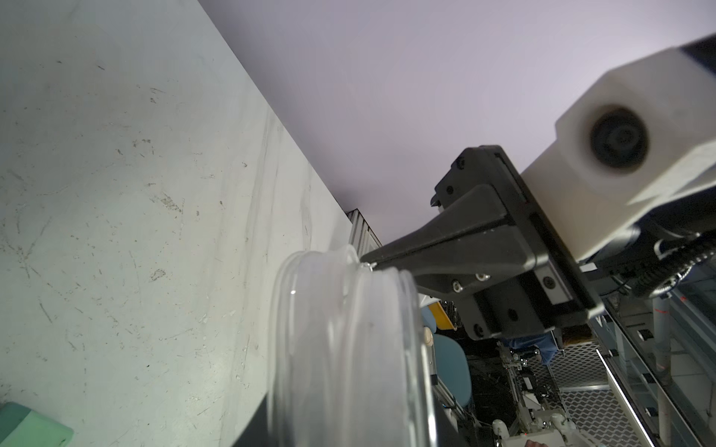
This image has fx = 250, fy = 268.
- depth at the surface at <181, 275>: 29.7 cm.
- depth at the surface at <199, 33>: 46.0 cm.
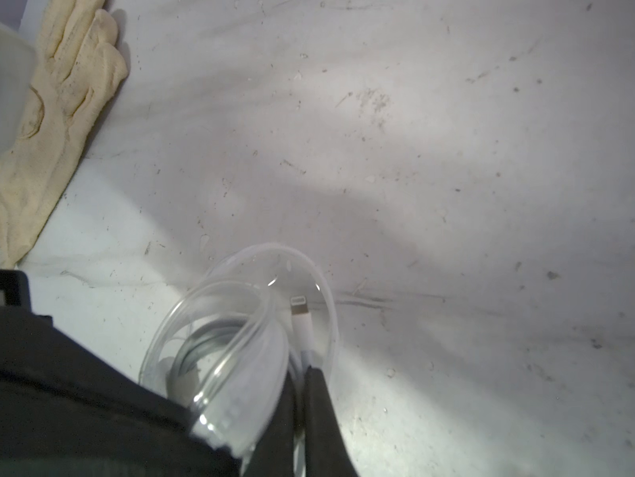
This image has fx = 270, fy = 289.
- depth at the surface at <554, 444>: 10.6 cm.
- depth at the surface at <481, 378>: 11.4 cm.
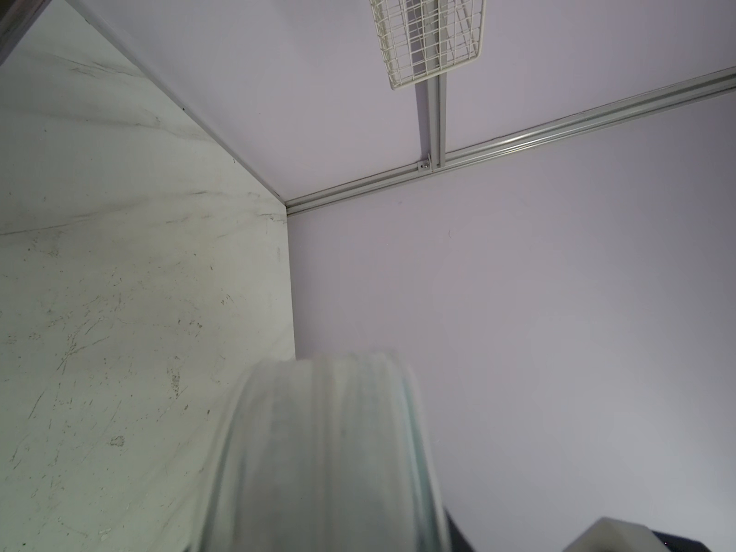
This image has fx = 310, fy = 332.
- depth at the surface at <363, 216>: 79.9 cm.
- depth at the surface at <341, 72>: 49.3 cm.
